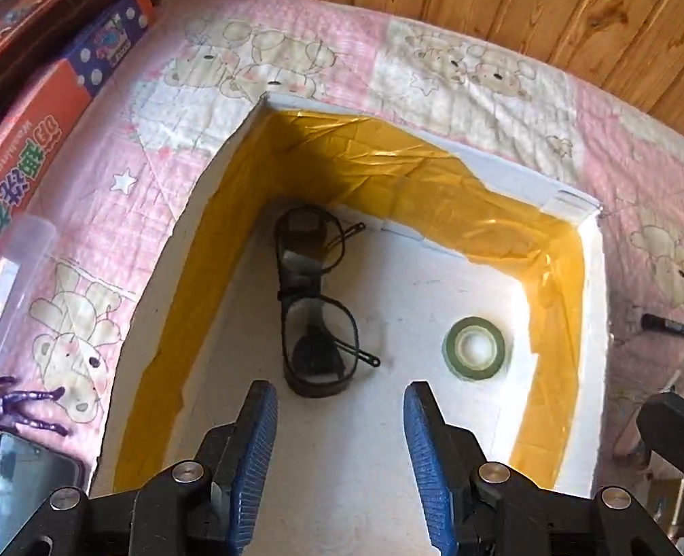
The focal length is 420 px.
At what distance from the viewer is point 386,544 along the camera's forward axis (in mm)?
244

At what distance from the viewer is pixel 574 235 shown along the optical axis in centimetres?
24.5

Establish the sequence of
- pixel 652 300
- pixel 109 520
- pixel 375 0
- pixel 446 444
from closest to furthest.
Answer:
pixel 109 520 → pixel 446 444 → pixel 652 300 → pixel 375 0

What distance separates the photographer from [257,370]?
28.4 cm

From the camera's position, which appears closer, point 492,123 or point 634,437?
point 634,437

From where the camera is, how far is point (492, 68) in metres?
0.435

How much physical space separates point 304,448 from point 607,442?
9.86 inches

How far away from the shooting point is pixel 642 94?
1.454 feet

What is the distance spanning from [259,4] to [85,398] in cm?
47.7

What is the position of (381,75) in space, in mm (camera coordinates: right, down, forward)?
(42, -217, 410)

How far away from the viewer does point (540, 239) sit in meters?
0.274

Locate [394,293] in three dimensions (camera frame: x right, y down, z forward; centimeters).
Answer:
(3.9, 1.1, 31.5)

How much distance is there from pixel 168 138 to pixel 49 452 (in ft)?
0.958

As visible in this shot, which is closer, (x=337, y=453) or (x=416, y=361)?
(x=337, y=453)

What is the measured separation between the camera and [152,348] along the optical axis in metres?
0.196

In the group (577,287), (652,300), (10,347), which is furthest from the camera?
(652,300)

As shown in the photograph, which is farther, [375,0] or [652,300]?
[375,0]

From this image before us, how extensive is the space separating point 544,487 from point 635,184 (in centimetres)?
37.5

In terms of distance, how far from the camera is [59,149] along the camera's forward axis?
34.2 centimetres

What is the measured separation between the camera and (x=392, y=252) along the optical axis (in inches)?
12.89

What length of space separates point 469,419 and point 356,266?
0.468ft

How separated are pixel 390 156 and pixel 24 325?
0.317m

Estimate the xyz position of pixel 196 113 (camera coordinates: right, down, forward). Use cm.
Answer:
(-14.1, -16.1, 37.0)
